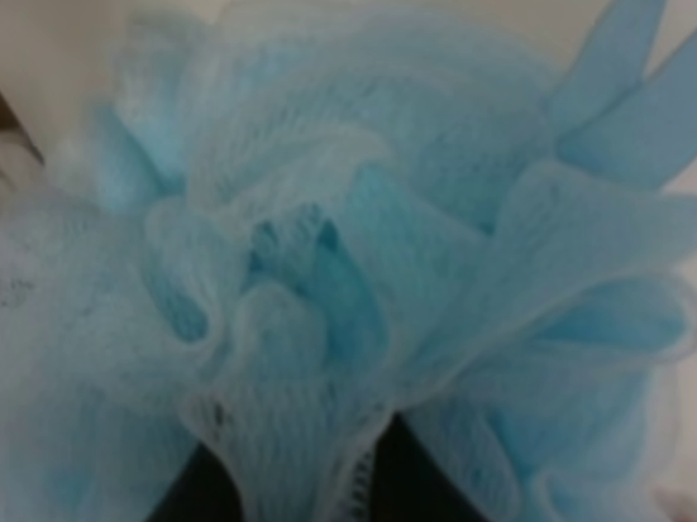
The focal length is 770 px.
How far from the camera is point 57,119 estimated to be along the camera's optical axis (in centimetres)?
55.9

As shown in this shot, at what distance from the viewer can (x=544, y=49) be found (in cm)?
39.1

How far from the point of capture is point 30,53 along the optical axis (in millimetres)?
580

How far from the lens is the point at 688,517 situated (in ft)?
1.112

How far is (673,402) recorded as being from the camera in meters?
0.347

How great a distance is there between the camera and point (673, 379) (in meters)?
0.347

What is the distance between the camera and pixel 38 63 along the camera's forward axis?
575mm

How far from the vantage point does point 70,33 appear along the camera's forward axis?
1.844 feet

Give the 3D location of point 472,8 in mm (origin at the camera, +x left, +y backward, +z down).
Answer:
(-66, -417, -135)

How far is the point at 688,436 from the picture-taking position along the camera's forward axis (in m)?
0.343
